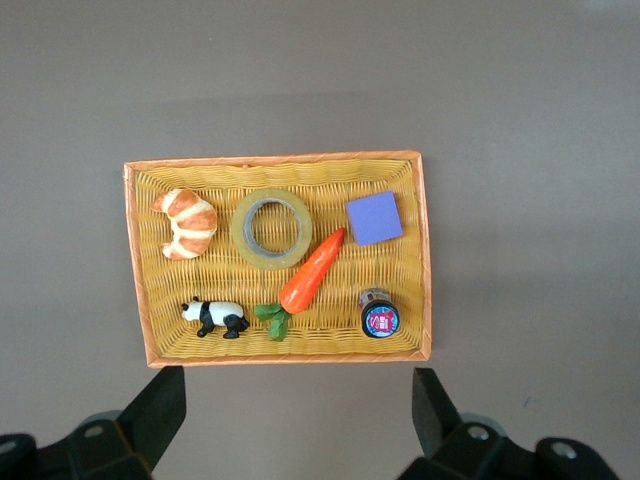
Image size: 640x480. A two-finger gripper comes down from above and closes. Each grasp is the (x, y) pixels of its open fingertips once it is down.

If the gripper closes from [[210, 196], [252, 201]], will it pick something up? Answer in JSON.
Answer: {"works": false, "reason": "finger_hits_object"}

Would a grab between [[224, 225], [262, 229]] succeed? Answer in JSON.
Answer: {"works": true}

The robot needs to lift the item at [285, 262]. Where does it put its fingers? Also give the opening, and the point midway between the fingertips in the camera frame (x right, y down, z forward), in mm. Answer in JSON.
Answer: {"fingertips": [[254, 185], [267, 213]], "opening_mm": 43, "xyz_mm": [-88, -63, 546]}

